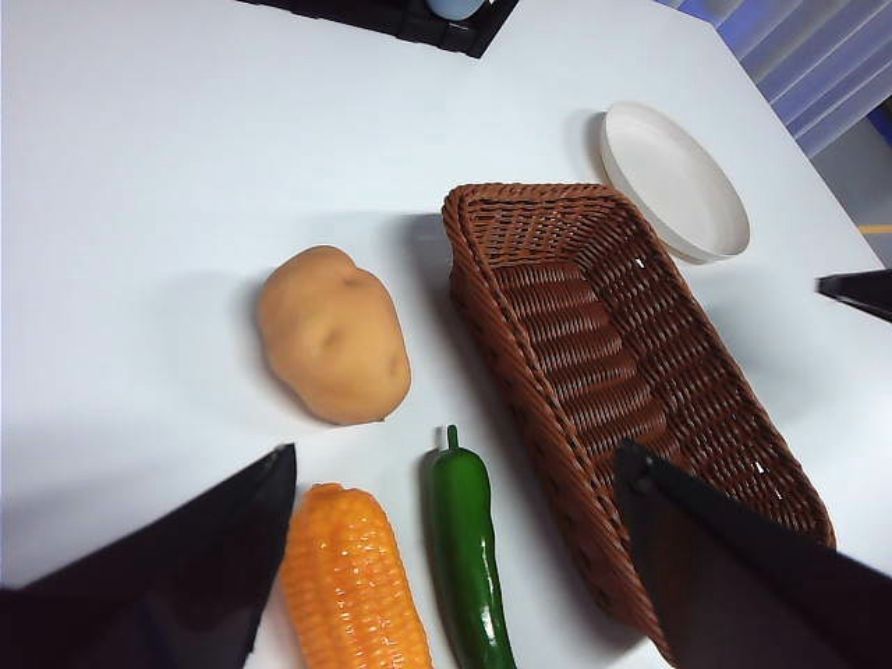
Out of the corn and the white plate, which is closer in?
The corn is closest.
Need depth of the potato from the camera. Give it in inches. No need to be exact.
Depth: 11 inches.
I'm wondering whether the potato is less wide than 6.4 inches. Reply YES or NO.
YES
